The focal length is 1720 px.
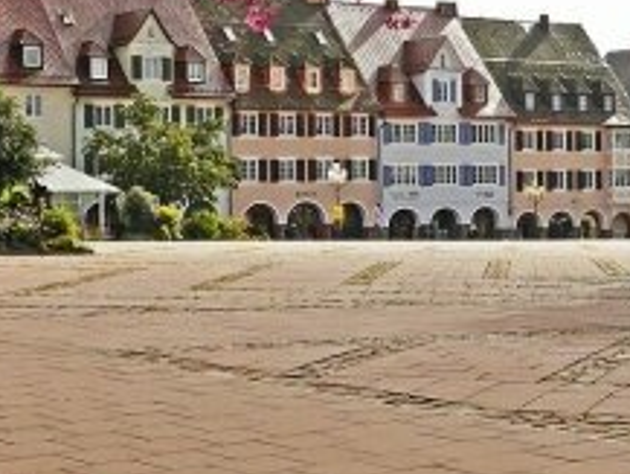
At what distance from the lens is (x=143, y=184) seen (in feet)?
187

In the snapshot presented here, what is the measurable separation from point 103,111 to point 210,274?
37415 millimetres

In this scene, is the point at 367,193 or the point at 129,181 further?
the point at 367,193

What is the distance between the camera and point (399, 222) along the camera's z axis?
240 ft

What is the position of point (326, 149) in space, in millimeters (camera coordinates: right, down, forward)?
(465, -3534, 69891)

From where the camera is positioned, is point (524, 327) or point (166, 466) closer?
point (166, 466)

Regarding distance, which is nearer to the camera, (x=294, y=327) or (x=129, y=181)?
(x=294, y=327)

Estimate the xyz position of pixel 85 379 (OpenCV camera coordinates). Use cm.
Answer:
(-155, 96, 1166)

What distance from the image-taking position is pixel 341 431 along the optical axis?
29.7 feet

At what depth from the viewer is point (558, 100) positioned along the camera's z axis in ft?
261

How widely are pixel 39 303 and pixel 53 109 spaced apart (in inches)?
1702

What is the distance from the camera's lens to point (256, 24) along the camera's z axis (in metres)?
4.54

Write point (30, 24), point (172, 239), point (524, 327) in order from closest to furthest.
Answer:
point (524, 327), point (172, 239), point (30, 24)

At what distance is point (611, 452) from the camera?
8.32 metres

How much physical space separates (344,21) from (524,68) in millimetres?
10609

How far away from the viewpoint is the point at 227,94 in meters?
65.8

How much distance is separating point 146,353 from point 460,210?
61931 millimetres

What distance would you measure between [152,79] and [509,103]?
2023 centimetres

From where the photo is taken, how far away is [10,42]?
61.2 meters

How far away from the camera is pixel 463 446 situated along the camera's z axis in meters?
8.53

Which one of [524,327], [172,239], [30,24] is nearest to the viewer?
[524,327]

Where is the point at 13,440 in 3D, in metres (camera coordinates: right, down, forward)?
(-1.54, 1.04, 8.84)

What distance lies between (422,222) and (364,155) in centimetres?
425
